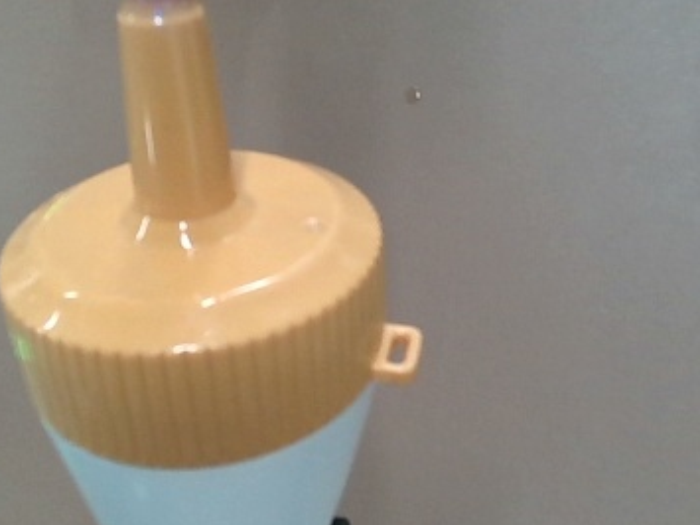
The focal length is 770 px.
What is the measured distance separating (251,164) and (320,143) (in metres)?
0.335

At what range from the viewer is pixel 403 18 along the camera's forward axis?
0.433 m

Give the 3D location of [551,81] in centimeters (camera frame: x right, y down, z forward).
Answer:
(10.4, -9.4, 40.6)

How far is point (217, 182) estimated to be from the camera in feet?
0.307

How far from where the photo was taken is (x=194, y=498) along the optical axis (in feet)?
0.293

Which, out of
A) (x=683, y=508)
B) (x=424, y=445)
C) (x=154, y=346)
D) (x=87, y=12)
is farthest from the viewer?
(x=87, y=12)

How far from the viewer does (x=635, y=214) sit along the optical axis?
38.7cm

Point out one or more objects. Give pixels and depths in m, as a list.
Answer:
- orange cap (192, 312): 0.081 m

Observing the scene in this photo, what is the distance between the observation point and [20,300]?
83mm

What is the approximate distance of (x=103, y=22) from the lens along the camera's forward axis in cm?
48.9

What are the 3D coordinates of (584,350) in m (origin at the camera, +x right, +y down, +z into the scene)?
(0.116, 0.044, 0.386)

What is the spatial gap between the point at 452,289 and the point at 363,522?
0.435 feet

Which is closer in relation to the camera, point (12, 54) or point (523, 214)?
point (523, 214)

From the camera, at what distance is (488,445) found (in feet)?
1.289

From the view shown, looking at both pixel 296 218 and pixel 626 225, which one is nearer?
pixel 296 218

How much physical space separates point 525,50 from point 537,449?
0.207 metres

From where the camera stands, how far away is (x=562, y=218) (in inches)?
15.61

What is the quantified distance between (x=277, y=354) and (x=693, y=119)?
0.359 meters
